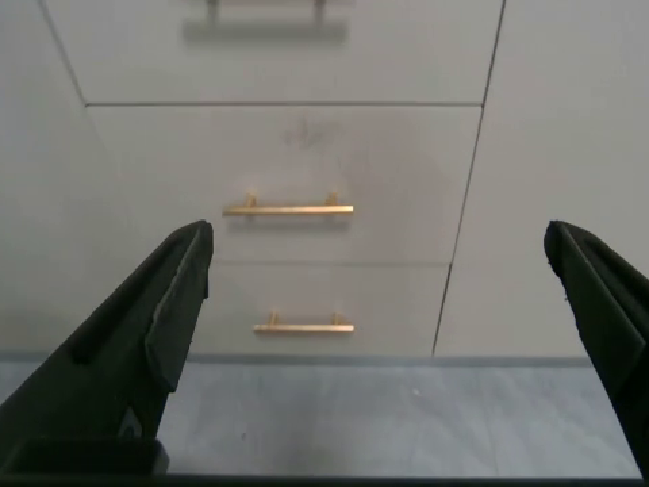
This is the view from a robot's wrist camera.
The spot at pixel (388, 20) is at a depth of 39.6 centimeters.
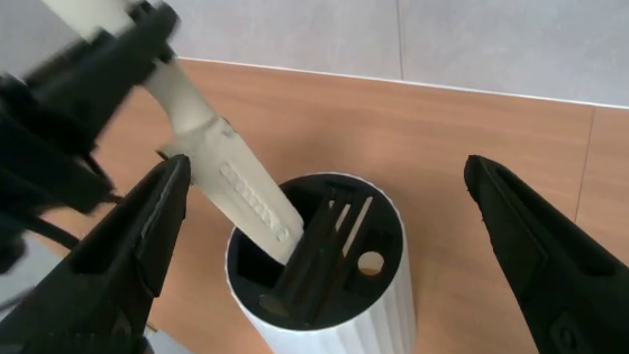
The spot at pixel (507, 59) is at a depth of 62.1 centimeters.
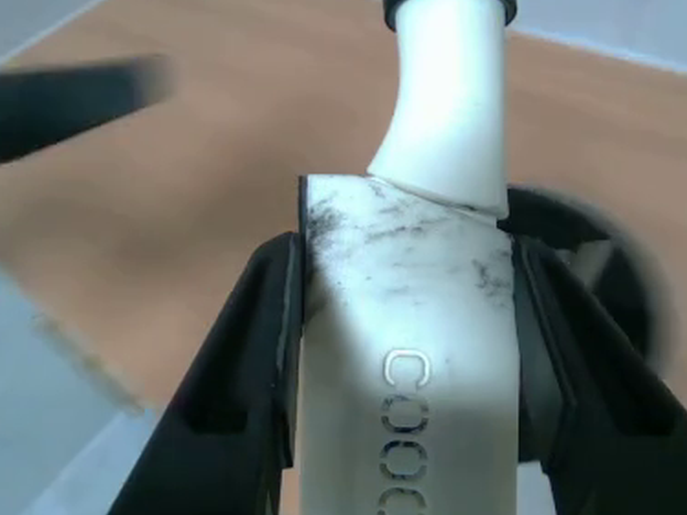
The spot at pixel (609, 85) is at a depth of 67.5 centimeters.
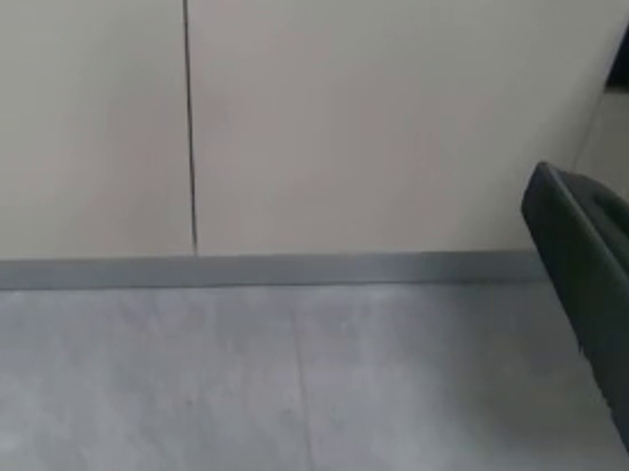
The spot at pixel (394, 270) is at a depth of 106.5 centimeters.
